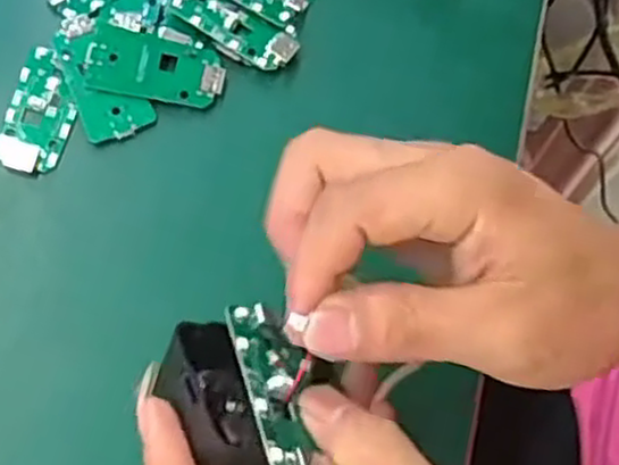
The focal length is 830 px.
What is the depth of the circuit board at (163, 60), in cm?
39.0
